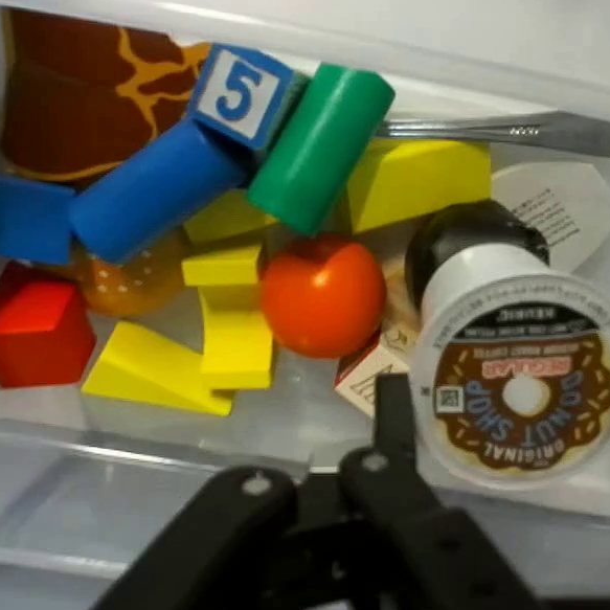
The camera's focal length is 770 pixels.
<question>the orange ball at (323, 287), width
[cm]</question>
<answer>4.9 centimeters</answer>
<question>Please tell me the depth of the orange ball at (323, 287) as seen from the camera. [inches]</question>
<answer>11.6 inches</answer>
